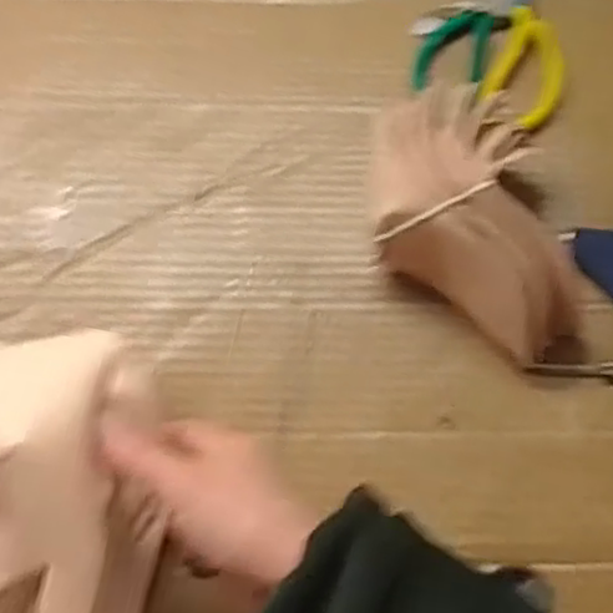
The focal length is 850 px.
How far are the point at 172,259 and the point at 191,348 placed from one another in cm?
6.4

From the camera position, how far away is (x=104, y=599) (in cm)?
45.2

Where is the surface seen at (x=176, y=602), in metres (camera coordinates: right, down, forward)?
(-0.061, 0.146, 0.464)

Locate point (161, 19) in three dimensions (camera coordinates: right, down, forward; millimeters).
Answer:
(-103, -207, 623)

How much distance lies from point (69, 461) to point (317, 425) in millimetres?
154

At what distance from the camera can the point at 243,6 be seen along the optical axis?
61.4 centimetres

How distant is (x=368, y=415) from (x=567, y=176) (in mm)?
203

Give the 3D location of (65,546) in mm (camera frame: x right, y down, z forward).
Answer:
(-97, 98, 392)

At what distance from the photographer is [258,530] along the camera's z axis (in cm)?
37.2

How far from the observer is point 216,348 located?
52.5cm

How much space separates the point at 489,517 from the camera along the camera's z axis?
484mm

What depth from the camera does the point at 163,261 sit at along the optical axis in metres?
0.557

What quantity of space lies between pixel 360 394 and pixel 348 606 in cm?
17.8

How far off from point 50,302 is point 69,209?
0.062 m

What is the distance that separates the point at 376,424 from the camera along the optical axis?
0.498m

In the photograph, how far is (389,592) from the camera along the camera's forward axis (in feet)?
1.149

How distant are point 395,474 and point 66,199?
0.275m

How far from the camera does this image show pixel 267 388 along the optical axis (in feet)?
1.682
